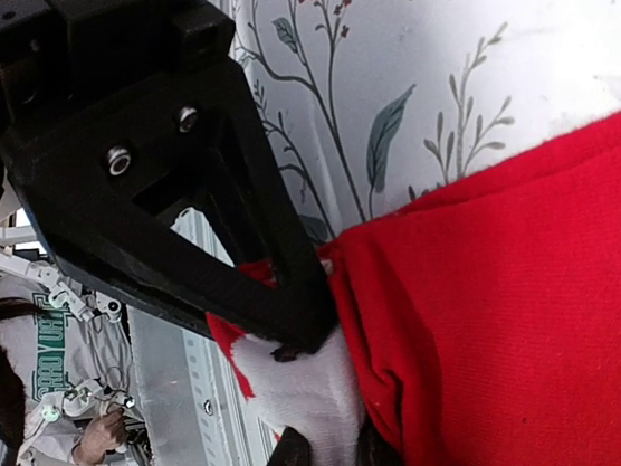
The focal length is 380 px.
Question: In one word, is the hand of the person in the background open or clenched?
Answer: Clenched

Question: By what amount is the point at (215,372) deeper than the point at (522,322) in mm? Just the number.
Answer: 138

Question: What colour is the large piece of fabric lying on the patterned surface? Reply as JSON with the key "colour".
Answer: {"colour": "red"}

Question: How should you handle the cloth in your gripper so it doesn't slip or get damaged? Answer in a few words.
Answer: Grip firmly, move slowly without yanking.

Question: please estimate depth for the point at (144,186)
Answer in mm. Just the number.
Answer: 89

